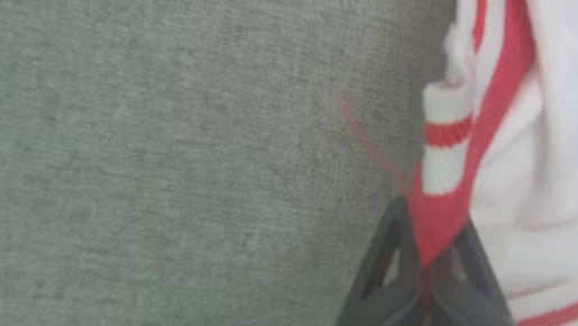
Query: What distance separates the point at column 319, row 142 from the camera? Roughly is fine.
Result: 148mm
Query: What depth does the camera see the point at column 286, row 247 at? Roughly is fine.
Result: 147mm
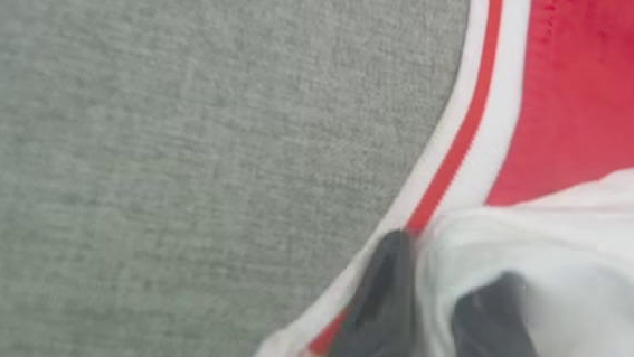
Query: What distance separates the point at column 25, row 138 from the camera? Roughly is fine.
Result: 100mm
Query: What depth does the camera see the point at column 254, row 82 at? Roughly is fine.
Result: 111mm
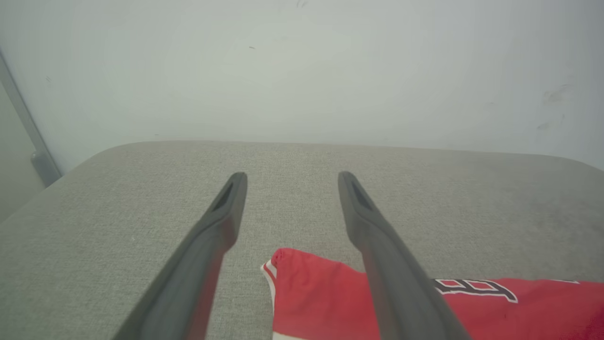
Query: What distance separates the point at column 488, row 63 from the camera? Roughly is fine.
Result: 563mm
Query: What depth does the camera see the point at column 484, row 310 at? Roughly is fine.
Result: 185mm
